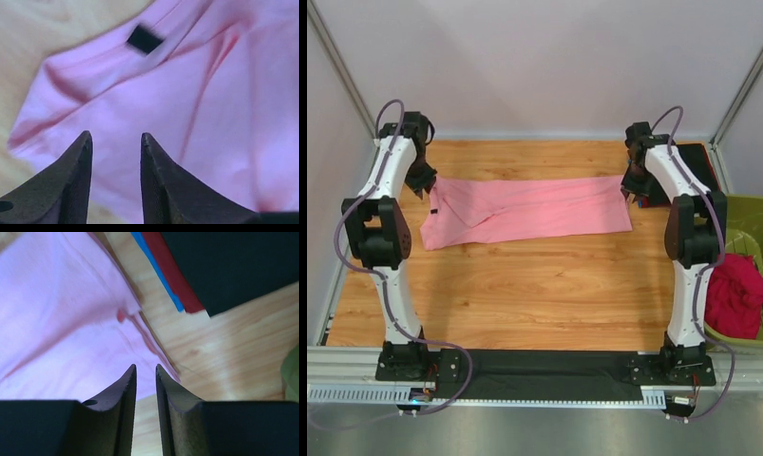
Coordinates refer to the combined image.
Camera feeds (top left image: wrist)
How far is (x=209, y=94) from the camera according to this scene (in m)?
0.26

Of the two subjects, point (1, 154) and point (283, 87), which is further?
point (1, 154)

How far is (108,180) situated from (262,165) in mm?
126

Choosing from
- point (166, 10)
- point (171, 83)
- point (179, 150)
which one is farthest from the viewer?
point (179, 150)

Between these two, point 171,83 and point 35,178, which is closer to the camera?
point 35,178

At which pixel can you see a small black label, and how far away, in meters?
[143, 39], 0.230 meters

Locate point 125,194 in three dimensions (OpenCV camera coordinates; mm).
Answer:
(-22, 72, 306)

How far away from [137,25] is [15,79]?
0.10 metres

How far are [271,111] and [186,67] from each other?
72 millimetres

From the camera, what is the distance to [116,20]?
0.23 metres

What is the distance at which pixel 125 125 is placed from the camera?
0.876ft

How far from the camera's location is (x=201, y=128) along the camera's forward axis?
27.0cm

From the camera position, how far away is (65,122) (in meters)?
0.26

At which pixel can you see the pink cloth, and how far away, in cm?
[273,110], 26.3 cm

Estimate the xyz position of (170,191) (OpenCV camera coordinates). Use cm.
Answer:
(0.5, 2.0, 8.9)

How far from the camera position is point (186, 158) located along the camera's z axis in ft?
0.93

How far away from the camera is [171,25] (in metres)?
0.23

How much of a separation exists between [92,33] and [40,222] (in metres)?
0.19

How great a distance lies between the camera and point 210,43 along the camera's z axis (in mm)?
236
